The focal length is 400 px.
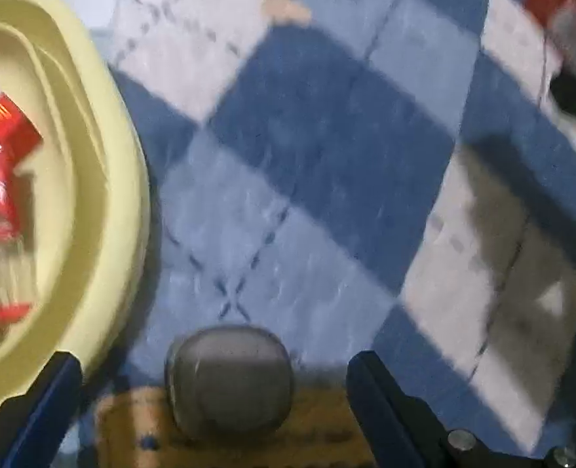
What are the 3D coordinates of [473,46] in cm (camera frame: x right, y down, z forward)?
(13.9, -13.3, 24.7)

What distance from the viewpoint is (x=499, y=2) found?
277mm

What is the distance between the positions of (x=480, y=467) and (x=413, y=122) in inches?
7.31

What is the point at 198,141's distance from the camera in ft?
0.62

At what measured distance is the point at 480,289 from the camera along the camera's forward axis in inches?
7.66

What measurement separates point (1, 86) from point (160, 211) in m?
0.13

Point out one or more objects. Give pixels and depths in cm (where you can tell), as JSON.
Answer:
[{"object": "yellow basin", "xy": [112, 187], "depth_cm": 13.9}, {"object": "grey rounded case", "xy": [230, 389]}]

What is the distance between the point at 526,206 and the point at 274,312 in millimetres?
166

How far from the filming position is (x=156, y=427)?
147 millimetres

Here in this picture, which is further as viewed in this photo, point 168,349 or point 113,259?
point 168,349

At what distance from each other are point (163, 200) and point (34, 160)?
0.07 meters

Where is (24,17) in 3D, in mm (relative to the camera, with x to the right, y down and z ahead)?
(-140, -127, 167)

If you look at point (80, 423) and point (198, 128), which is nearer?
point (80, 423)

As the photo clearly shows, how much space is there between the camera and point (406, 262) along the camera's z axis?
0.19 meters

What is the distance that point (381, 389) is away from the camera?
95 mm

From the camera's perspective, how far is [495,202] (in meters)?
0.21

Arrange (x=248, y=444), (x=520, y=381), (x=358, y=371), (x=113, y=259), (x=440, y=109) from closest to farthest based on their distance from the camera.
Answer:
(x=358, y=371) < (x=113, y=259) < (x=248, y=444) < (x=520, y=381) < (x=440, y=109)

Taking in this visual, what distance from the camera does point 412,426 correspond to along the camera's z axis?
0.266 feet
